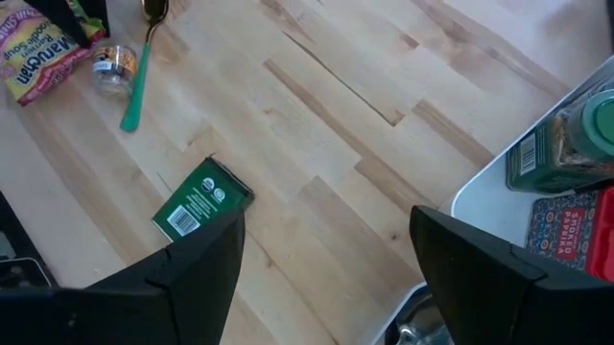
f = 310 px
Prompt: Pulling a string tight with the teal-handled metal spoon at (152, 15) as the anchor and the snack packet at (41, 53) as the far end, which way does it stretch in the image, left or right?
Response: Left

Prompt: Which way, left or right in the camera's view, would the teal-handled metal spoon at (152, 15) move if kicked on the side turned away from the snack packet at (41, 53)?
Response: Left

